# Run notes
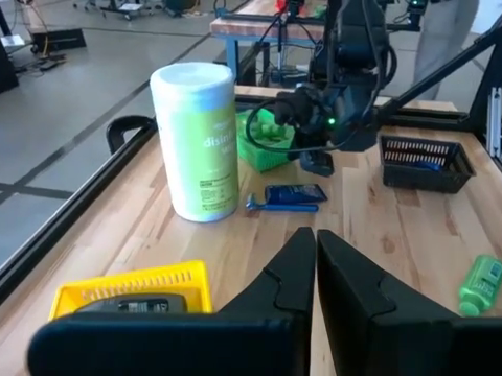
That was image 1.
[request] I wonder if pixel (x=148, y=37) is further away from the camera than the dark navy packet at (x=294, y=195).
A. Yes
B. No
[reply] A
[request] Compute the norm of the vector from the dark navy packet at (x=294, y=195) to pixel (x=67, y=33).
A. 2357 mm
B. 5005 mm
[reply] B
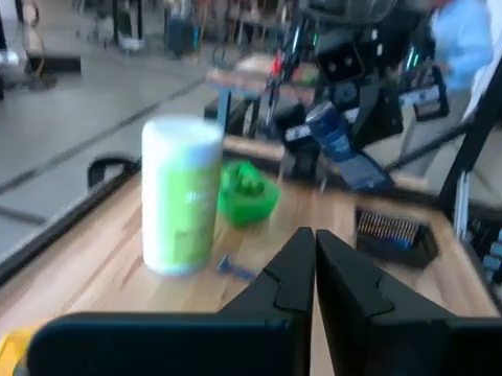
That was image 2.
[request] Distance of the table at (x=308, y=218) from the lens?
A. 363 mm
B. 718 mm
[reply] B
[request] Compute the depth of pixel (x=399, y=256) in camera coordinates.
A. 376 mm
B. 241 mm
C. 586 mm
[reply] C
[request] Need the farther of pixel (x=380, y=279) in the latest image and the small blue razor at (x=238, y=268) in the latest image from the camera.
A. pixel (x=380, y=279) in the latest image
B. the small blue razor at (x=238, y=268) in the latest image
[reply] B
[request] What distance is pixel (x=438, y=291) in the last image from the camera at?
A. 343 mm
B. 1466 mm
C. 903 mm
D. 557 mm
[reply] D
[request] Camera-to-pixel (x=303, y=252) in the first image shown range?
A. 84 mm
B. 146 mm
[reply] A
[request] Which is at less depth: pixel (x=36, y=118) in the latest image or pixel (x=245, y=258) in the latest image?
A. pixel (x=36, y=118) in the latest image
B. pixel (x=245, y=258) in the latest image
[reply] B
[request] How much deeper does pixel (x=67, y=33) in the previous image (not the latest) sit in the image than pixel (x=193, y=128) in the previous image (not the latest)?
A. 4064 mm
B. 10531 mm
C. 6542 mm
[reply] A
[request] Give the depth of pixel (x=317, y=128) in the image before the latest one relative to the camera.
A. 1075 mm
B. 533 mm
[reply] B
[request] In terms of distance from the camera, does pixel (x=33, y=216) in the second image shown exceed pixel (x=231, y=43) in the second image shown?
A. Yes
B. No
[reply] B
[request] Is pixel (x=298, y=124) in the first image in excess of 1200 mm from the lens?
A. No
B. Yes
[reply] A
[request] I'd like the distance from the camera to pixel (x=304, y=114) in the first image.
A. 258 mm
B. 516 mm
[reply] B
